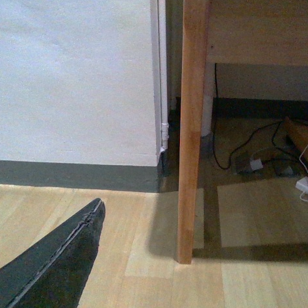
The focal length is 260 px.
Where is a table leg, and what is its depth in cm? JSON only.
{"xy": [194, 125], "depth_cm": 45.7}
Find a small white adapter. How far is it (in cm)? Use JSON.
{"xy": [306, 185], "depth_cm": 98.6}
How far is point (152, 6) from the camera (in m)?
0.624
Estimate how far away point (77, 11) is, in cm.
60.9
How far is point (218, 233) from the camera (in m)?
0.775
